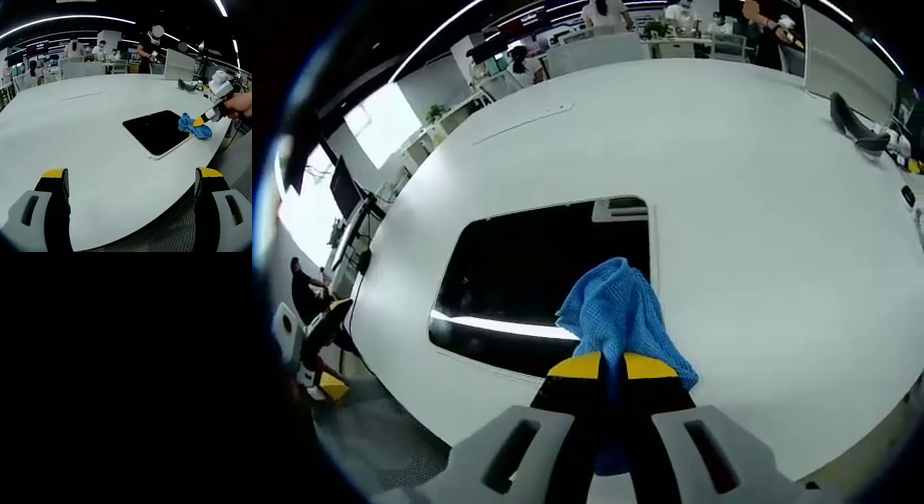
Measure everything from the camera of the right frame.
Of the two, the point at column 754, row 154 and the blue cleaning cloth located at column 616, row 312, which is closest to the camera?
The blue cleaning cloth located at column 616, row 312.
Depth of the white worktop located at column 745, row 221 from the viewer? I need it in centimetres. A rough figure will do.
16 cm.
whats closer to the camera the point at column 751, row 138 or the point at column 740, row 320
The point at column 740, row 320.
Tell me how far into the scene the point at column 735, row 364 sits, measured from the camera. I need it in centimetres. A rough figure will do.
11 cm.
